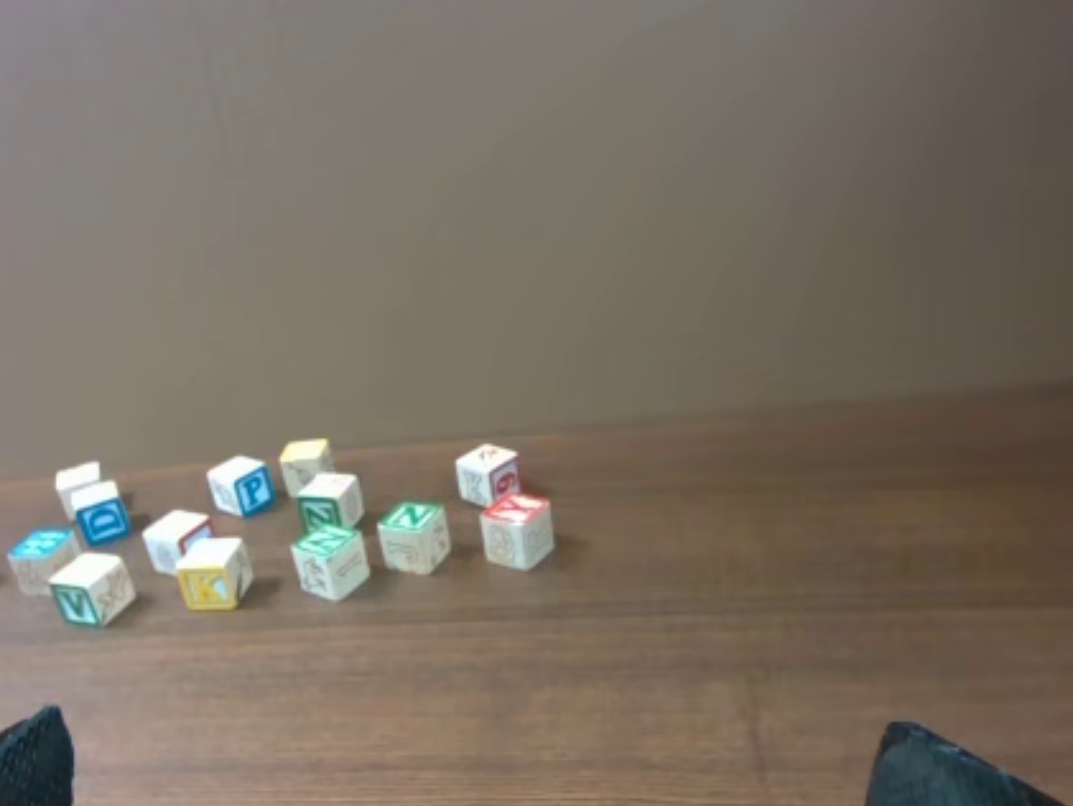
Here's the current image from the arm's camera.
Let's figure out how wide the cubes is.
A) 4.1 cm
B) 2.0 cm
-> A)
